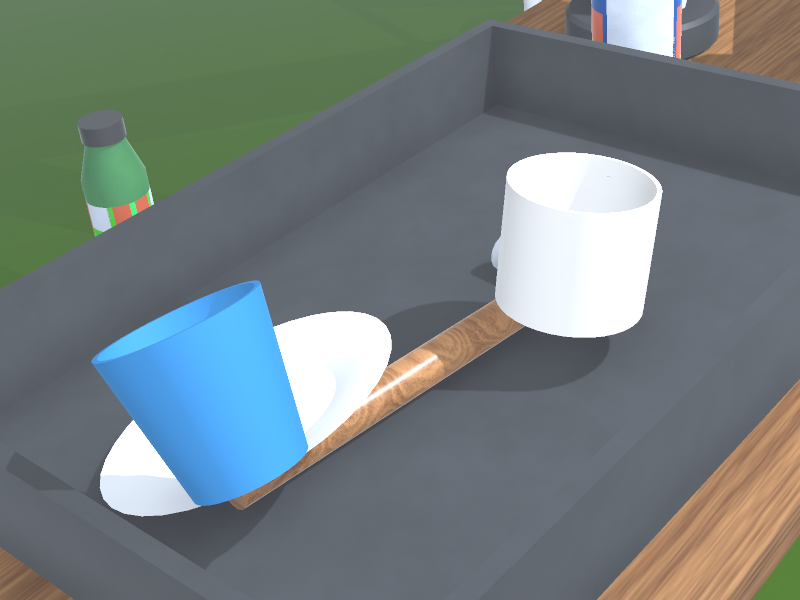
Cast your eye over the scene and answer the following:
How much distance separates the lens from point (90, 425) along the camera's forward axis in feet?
2.60

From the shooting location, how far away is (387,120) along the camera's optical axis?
101.7 centimetres

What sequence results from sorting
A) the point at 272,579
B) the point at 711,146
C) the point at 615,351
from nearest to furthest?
the point at 272,579, the point at 615,351, the point at 711,146

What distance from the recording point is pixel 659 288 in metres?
0.86

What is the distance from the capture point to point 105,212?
0.87 m

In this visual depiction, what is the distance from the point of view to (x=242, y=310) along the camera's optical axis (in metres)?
0.61

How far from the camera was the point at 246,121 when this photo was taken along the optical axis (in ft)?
8.77

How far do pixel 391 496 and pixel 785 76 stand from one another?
0.61 meters

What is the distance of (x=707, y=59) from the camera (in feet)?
3.83

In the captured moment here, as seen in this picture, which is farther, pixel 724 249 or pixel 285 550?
pixel 724 249

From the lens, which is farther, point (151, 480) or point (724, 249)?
point (724, 249)

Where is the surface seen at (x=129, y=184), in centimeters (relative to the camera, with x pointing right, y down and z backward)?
(-18.0, -7.7, -86.1)

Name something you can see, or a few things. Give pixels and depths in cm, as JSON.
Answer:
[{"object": "mug", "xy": [576, 249], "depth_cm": 72.8}]

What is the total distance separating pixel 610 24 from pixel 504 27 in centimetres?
8.8

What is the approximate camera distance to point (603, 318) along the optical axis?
2.466 feet

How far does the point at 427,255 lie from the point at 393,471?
0.23 metres

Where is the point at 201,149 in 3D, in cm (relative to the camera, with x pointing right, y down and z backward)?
(-39.7, -30.1, -258.2)

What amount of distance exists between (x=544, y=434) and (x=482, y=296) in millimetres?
153
